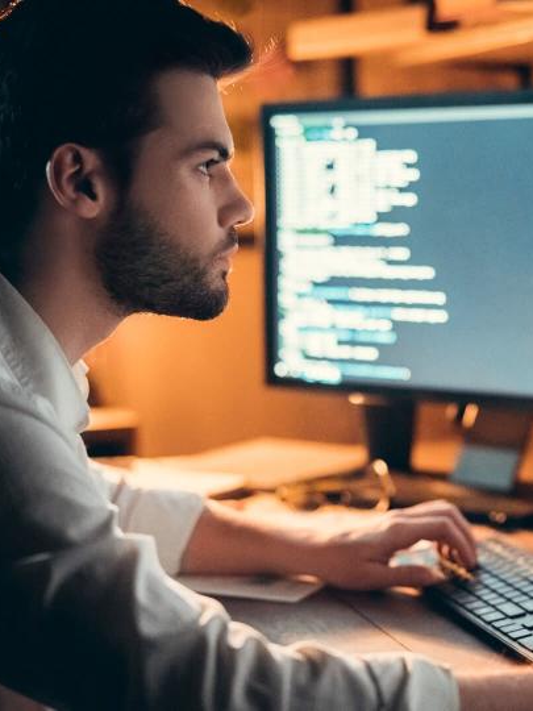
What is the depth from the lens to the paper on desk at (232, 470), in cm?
182.6
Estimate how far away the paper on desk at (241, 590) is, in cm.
130.7
